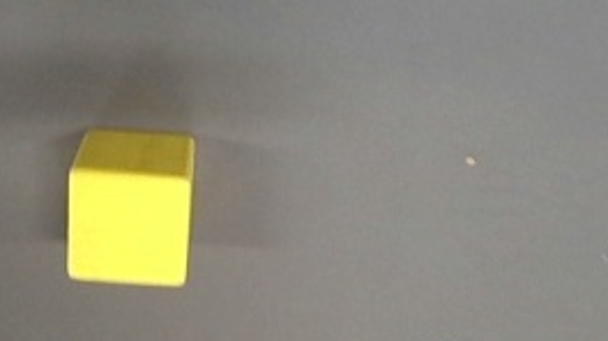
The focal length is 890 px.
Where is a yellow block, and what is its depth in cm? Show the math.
Pixel: (132, 210)
Edges: (125, 285), (133, 129)
Apparent span = √((133 − 125)² + (285 − 129)²) = 156 px
True span ≈ 6.8 cm
Depth = focal length × true span / apparent span = 890 × 6.8 / 156 = 38.8 cm
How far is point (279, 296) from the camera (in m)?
0.425
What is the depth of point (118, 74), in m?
0.398
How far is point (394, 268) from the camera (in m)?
0.419
